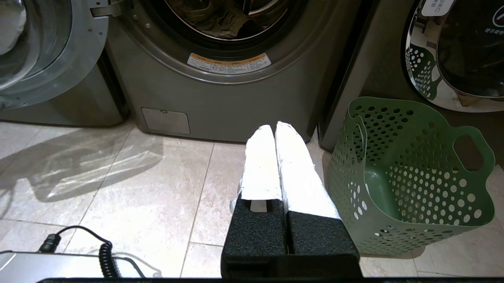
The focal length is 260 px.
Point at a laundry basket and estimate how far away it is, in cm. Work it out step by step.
Position in the image: (410, 199)
Edges: (410, 250), (411, 101)
Size in the image = sqrt((411 - 410)^2 + (250 - 101)^2) = 149 px
Physical size ≈ 41.8 cm
Distance = focal length * physical size / size in the image = 260 * 41.8 / 149 = 72.9 cm
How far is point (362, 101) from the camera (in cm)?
75.5
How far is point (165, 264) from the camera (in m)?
0.716
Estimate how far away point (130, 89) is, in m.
0.838
